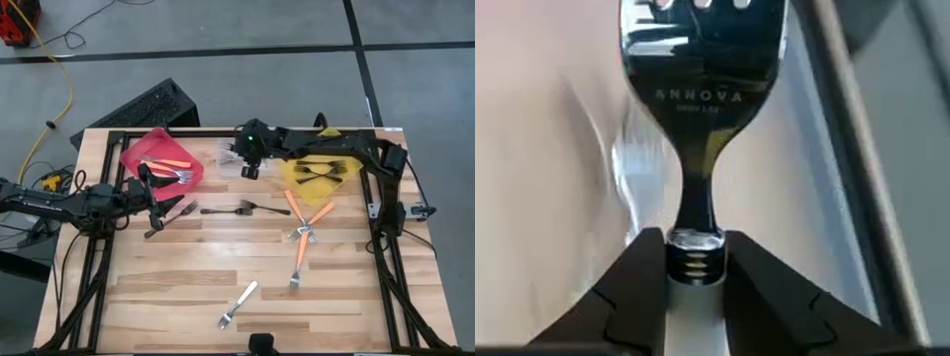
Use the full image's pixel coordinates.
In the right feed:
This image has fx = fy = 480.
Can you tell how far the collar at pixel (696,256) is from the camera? approx. 94 mm
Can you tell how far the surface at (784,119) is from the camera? approx. 247 mm
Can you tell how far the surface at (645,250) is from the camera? approx. 90 mm
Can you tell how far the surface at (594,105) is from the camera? approx. 205 mm
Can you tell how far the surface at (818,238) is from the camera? approx. 237 mm
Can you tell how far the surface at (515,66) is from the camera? approx. 193 mm
